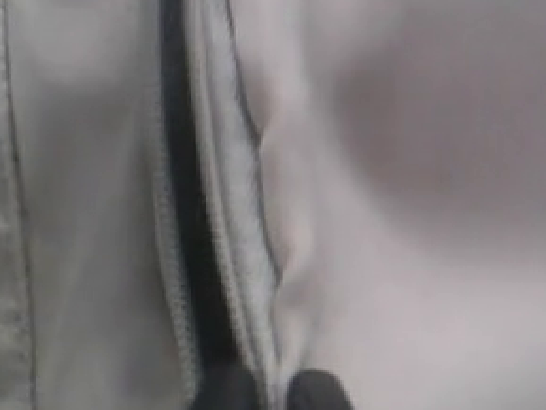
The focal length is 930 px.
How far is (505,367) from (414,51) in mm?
64

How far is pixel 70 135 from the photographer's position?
0.162 meters

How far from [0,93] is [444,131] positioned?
86 millimetres

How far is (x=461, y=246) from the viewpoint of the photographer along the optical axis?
0.185m

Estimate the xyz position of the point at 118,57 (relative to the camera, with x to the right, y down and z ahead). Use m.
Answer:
(-0.027, -0.026, 0.163)

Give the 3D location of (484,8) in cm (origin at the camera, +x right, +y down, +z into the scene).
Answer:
(4.3, -4.0, 19.0)

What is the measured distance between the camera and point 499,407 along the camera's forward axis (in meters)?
0.173

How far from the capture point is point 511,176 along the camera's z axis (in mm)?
190

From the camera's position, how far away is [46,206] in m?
0.163

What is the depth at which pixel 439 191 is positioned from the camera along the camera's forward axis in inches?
7.34

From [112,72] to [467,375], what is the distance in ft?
0.280

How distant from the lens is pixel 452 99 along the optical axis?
18.8 centimetres

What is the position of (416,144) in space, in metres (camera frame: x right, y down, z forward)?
(0.029, -0.012, 0.186)

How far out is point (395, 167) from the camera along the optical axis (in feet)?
0.602

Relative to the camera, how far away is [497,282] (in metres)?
0.185
